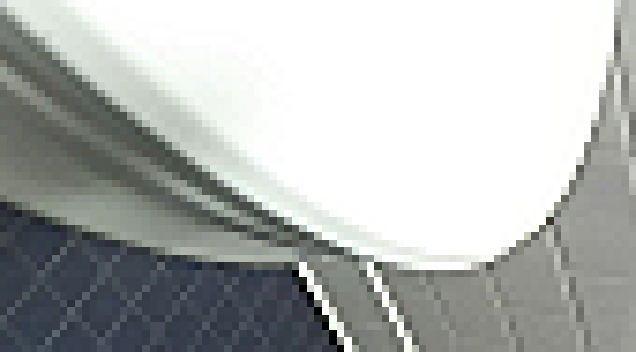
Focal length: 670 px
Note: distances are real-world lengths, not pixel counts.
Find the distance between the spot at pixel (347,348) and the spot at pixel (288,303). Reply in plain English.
Going straight from the spot at pixel (347,348) to the spot at pixel (288,303) covers 16.0 cm.
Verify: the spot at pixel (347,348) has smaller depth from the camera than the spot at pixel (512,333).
no
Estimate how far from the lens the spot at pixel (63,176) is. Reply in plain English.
The camera sees the spot at pixel (63,176) at a depth of 16.0 cm.
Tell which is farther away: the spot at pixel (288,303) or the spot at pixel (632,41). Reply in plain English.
Of the spot at pixel (288,303) and the spot at pixel (632,41), the camera is farther from the spot at pixel (288,303).
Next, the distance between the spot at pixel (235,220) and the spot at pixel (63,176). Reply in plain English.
The distance separating the spot at pixel (235,220) and the spot at pixel (63,176) is roughly 4.4 cm.
